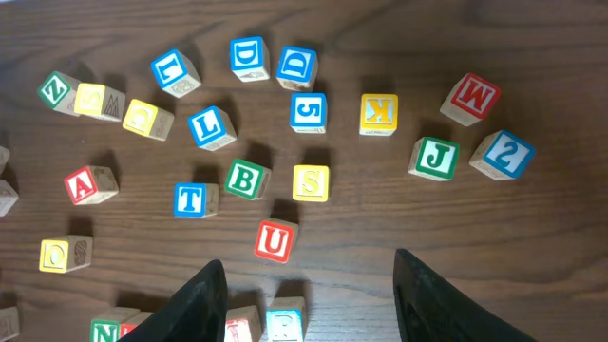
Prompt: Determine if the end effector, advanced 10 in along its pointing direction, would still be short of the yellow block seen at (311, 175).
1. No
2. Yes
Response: 1

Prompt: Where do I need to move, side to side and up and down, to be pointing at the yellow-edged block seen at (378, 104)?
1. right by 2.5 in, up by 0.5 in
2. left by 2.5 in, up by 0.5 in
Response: 1

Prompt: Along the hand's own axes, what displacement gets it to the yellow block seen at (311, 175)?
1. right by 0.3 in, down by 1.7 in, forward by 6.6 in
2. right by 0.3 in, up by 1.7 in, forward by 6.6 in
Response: 1

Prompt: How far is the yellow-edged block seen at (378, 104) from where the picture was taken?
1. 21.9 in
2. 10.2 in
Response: 2

